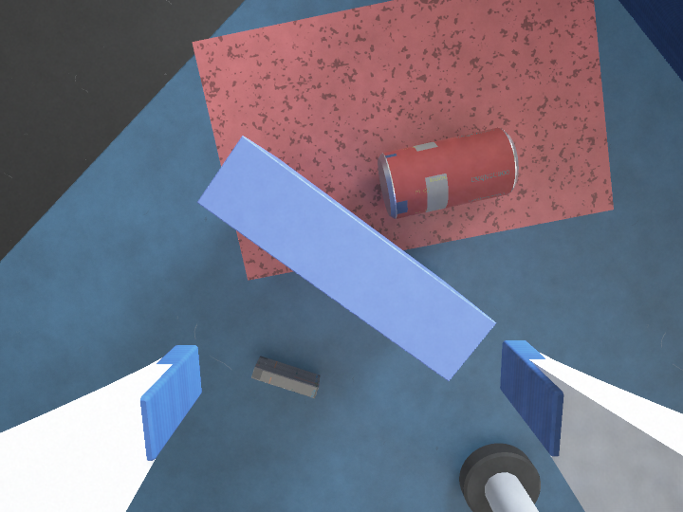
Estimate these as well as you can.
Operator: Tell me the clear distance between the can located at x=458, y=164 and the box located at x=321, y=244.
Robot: ~2.0 centimeters
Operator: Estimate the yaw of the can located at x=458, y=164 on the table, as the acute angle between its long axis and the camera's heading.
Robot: ~80 degrees
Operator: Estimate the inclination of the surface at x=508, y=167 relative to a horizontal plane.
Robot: ~11 degrees
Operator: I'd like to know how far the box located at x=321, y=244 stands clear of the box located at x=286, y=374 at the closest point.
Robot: ~11.6 centimeters
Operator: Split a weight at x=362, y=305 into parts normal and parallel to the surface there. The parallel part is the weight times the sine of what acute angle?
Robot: ~0 degrees
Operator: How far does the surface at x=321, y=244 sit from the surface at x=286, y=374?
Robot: ~21.2 centimeters
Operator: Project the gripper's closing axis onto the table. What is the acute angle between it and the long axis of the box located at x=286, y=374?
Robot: ~20 degrees
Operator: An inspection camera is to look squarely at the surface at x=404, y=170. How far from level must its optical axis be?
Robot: ~69 degrees
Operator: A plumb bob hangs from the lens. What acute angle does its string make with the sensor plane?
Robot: ~82 degrees
